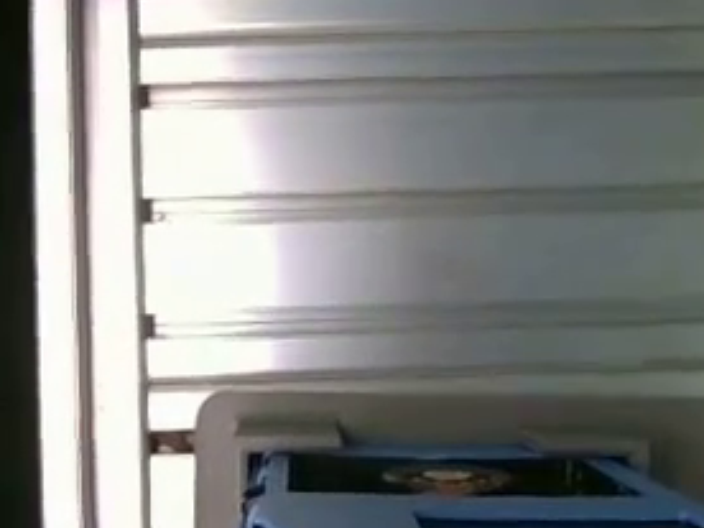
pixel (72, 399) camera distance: 0.34 meters
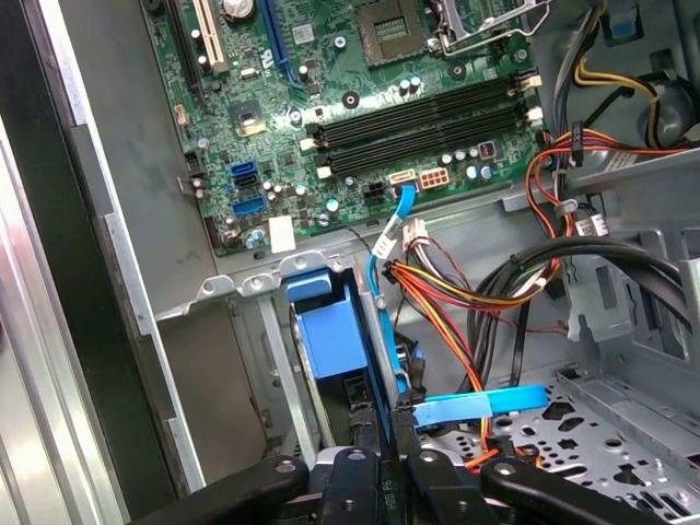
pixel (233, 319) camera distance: 0.33 meters
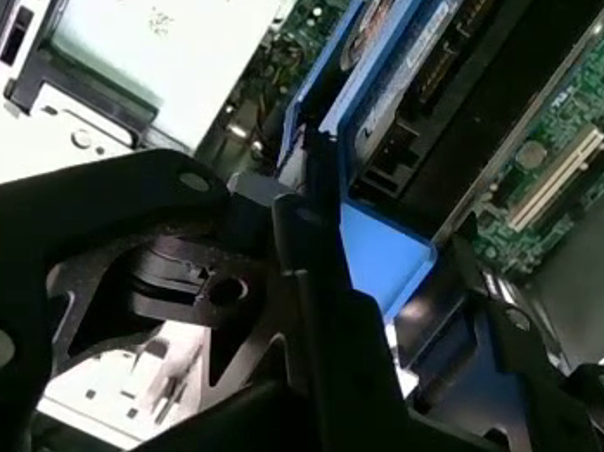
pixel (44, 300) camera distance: 0.08 meters
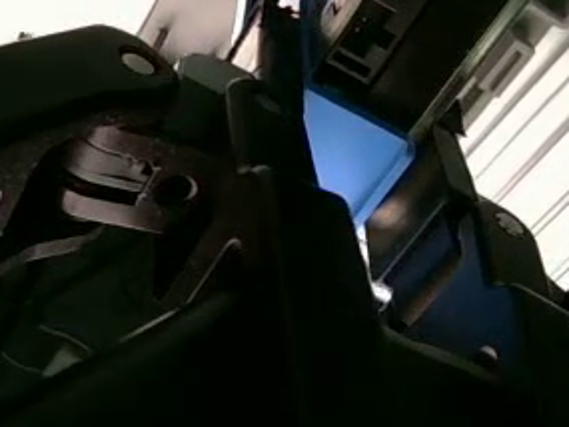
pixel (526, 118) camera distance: 0.50 meters
